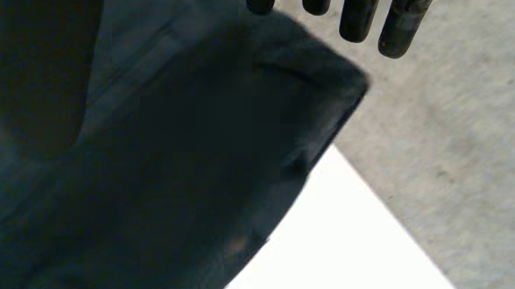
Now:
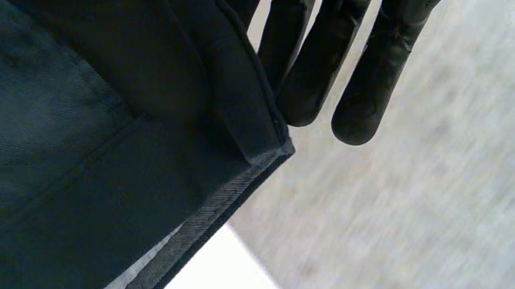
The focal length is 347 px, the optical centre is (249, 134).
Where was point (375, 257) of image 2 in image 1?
[421, 72]
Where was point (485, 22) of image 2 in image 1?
out of view
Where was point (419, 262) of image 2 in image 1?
[468, 74]
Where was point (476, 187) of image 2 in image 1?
out of view
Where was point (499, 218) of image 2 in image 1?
out of view
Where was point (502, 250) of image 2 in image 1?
out of view
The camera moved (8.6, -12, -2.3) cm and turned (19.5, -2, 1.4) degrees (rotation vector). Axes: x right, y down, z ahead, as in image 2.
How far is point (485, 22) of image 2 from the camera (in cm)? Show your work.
Same point in image 1: out of view, so can't triangulate
Depth ≈ 52.3 cm
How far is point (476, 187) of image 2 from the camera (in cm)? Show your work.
Same point in image 1: out of view, so can't triangulate
Depth ≈ 50.5 cm
